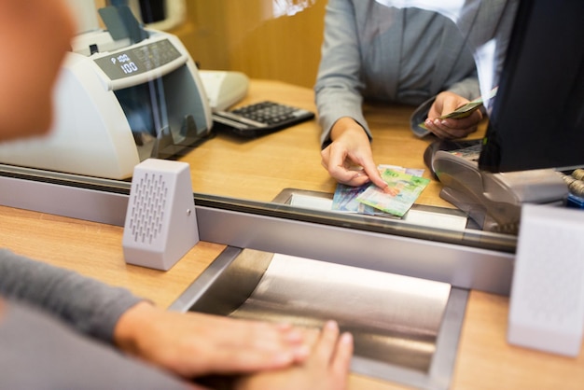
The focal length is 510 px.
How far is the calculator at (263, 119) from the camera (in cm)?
114.6
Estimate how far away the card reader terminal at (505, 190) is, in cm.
71.6
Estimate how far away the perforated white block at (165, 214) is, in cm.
73.7
